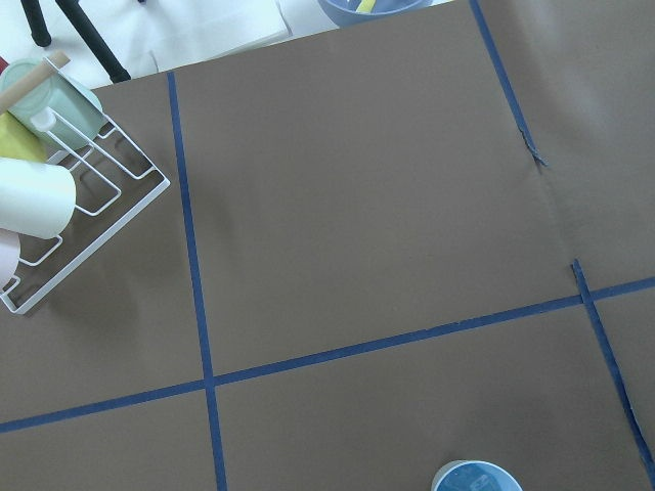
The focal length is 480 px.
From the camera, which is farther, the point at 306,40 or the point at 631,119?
the point at 306,40

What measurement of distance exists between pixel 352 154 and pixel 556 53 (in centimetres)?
27.5

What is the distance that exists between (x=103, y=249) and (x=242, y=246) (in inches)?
6.41

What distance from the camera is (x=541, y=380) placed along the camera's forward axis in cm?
46.9

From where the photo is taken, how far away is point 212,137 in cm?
57.9

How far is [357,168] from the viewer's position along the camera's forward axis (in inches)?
21.69

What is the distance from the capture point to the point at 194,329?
51.4 centimetres

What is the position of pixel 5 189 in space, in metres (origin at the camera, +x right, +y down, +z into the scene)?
(-0.286, -0.052, 0.421)

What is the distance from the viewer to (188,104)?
595 millimetres

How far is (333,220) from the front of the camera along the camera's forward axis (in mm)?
535

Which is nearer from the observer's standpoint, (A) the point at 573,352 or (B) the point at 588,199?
(A) the point at 573,352

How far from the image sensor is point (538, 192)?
0.523 meters

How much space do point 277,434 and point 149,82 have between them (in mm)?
456

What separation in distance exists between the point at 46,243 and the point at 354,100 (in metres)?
0.401

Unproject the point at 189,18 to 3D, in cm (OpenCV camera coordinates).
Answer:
(-22.0, -36.6, 75.7)

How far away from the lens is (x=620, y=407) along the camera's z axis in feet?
1.493

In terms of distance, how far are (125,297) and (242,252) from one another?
0.139 meters

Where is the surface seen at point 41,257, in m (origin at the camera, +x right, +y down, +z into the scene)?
(-0.333, 0.010, 0.552)

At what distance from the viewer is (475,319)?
1.611 ft

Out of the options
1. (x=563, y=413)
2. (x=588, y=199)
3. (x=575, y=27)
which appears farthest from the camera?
(x=575, y=27)

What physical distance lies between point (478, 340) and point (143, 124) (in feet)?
1.536

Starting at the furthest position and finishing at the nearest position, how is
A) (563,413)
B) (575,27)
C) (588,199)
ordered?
(575,27) → (588,199) → (563,413)

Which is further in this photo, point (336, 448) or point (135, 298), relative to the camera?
point (135, 298)
